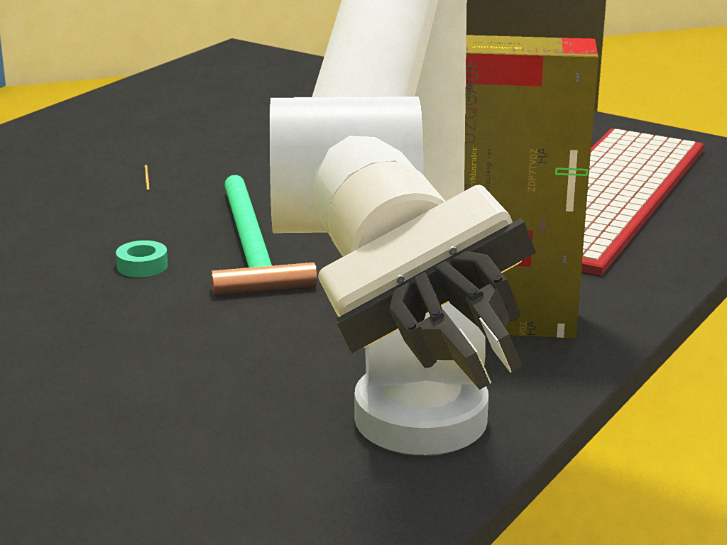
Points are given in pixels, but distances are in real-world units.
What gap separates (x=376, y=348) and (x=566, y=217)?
277mm

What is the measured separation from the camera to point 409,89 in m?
0.95

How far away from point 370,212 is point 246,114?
121.6 cm

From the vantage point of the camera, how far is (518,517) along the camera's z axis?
2.43m

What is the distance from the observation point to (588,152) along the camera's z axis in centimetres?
130.2

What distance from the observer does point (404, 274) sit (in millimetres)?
784

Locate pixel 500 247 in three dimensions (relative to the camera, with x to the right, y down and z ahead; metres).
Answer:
(0.078, -0.014, 0.789)

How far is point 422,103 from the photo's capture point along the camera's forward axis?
112.5 cm

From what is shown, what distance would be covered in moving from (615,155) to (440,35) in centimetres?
74.4

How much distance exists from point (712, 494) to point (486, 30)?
952mm

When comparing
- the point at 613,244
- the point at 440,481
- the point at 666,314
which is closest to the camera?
the point at 440,481

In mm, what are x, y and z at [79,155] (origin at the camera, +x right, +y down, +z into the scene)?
(-379, -157, 1850)

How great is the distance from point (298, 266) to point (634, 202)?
17.44 inches

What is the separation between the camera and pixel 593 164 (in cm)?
177.8

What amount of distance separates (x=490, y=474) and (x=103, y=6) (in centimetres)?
369.4

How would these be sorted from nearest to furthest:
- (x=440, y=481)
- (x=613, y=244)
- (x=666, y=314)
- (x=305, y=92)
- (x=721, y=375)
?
(x=440, y=481) < (x=666, y=314) < (x=613, y=244) < (x=305, y=92) < (x=721, y=375)

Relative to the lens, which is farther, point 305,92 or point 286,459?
point 305,92

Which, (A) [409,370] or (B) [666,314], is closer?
(A) [409,370]

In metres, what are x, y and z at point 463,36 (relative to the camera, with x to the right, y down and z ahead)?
(0.082, -0.193, 1.132)

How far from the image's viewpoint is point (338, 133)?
34.92 inches

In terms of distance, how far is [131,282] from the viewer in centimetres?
150.1

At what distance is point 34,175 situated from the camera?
1.78m

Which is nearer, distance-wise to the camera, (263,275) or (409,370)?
(409,370)
